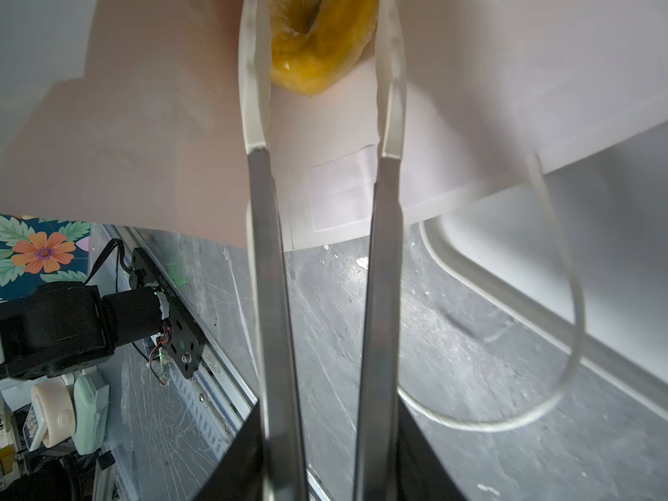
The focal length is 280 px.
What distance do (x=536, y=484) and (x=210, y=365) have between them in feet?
1.05

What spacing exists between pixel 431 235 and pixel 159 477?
22.91 inches

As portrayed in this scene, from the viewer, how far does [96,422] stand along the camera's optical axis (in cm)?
57.9

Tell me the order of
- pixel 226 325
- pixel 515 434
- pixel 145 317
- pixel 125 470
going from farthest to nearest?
pixel 125 470 → pixel 145 317 → pixel 226 325 → pixel 515 434

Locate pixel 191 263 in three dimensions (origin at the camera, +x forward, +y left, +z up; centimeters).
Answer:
(35.2, 18.0, -1.5)

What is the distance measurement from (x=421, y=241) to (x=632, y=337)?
4.02 inches

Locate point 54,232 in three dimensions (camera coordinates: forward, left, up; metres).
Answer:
(0.529, 0.543, 0.033)

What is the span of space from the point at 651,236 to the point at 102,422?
0.86 meters

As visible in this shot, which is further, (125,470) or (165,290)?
(125,470)

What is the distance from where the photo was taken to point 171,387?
0.41m

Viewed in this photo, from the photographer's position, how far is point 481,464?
0.18 meters

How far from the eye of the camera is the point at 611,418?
0.14 metres

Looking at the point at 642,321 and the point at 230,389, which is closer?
the point at 642,321

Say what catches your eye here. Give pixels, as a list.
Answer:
- white cord handle [579, 313]
- ring donut [316, 65]

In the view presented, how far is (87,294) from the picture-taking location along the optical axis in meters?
0.31

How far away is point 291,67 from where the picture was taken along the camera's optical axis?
0.14 m

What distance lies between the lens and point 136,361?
47.3 centimetres

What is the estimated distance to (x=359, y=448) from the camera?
0.07 meters
